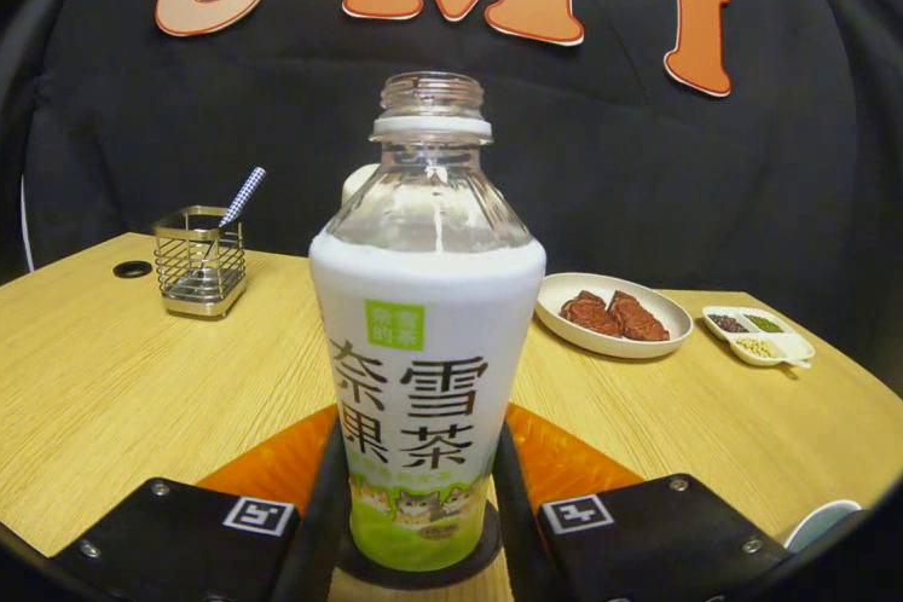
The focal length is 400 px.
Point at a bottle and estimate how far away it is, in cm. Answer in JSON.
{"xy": [424, 253], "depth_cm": 7.7}
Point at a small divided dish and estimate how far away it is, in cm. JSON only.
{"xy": [741, 323], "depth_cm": 38.4}
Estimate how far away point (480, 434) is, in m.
0.093
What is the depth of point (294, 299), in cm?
38.6
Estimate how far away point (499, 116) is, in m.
0.495
